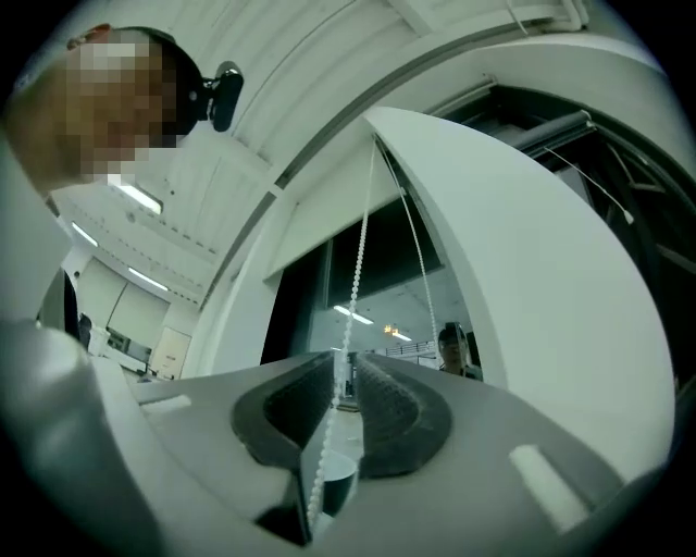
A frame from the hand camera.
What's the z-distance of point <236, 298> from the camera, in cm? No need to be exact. 62
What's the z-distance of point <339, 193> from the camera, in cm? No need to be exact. 66
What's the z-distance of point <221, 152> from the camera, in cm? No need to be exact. 91
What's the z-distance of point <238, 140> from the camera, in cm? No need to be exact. 96
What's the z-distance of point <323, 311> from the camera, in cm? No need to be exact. 97
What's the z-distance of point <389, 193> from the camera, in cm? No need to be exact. 40
